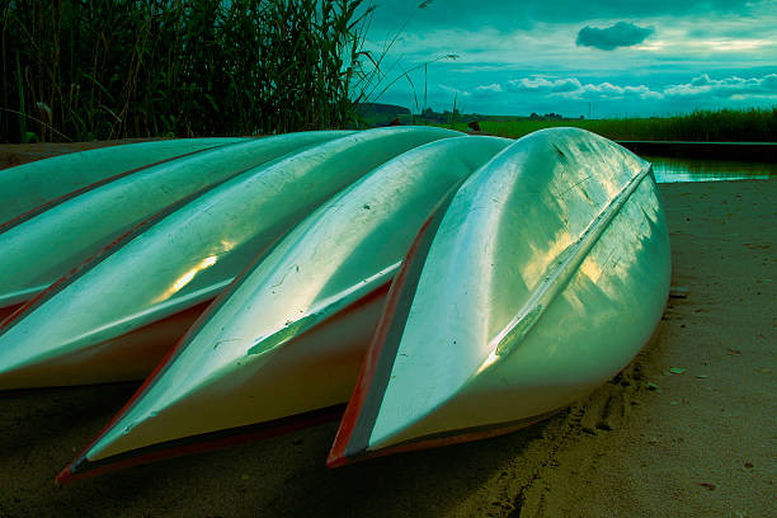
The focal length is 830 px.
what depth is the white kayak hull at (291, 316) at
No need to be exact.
In this image, the depth of the white kayak hull at (291, 316) is roughly 2.6 m.
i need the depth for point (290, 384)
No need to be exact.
Point (290, 384) is at a depth of 2.5 m.
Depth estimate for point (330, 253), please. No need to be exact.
In camera coordinates, point (330, 253) has a depth of 2.8 m.
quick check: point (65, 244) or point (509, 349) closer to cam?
In the comparison between point (65, 244) and point (509, 349), the closer to the camera is point (509, 349).
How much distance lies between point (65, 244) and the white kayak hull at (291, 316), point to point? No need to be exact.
The estimated distance from the white kayak hull at (291, 316) to point (65, 244) is 1.3 m.
